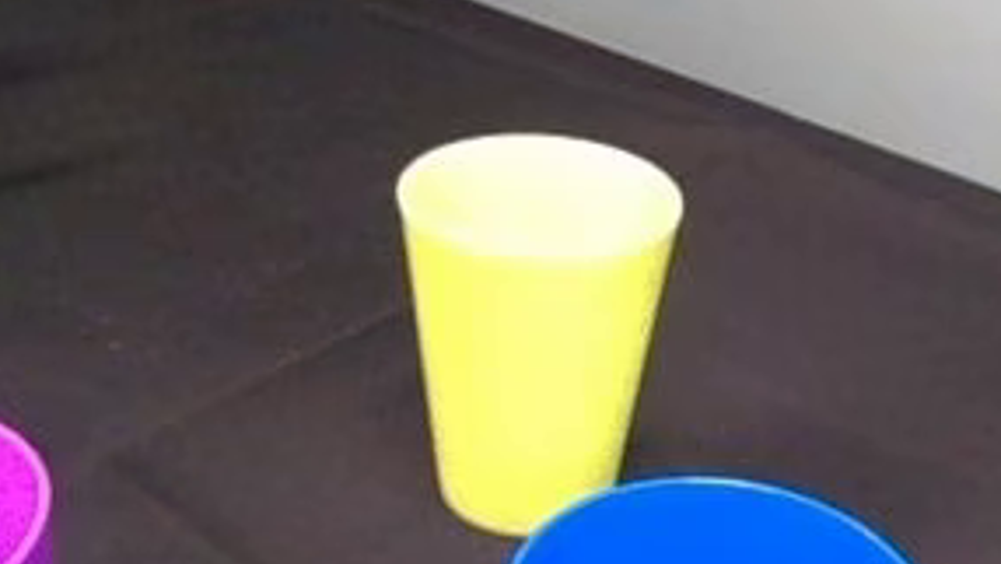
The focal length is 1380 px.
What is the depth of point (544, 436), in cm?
31.7
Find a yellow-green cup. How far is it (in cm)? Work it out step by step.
Pixel: (526, 422)
Opposite edges: (422, 347), (651, 313)
Apparent size = sqrt((651 - 422)^2 + (347 - 313)^2) = 232 px
Real size ≈ 5.3 cm
Distance from the camera = focal length * real size / apparent size = 1380 * 5.3 / 232 = 31.5 cm
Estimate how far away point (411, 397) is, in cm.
38.3
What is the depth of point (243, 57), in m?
0.584
